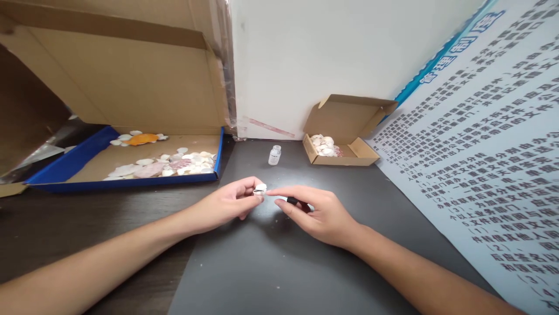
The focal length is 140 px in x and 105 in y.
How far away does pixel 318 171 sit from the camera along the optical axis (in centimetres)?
34.4

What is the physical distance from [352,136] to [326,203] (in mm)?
359

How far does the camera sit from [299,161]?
1.197ft

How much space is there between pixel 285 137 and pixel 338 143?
0.18 meters

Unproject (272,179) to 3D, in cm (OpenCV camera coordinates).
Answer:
(-0.7, 6.8, 30.3)

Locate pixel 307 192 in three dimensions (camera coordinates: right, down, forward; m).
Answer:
(0.041, 0.062, 0.175)

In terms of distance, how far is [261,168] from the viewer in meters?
0.33

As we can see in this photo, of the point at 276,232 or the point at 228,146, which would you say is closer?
the point at 276,232

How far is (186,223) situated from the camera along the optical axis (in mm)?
161

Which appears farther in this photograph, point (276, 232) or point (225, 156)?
point (225, 156)

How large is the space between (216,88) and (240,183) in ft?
0.93

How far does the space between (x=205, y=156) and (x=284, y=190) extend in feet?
0.74

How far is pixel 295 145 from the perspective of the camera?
0.43m

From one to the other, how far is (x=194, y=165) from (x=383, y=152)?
46.7 cm

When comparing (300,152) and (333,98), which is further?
(300,152)

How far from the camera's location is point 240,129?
1.216ft

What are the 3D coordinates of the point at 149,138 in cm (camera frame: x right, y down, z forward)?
(-31.8, -5.8, 34.6)

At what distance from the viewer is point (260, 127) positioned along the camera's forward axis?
0.38 meters

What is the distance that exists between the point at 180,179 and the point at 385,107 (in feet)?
1.70

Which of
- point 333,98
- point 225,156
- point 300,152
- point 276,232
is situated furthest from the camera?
point 300,152

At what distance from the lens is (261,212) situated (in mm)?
237

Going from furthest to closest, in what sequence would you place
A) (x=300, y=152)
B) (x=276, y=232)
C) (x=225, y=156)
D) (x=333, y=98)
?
(x=300, y=152) → (x=225, y=156) → (x=333, y=98) → (x=276, y=232)

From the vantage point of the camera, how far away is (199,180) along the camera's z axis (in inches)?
10.89
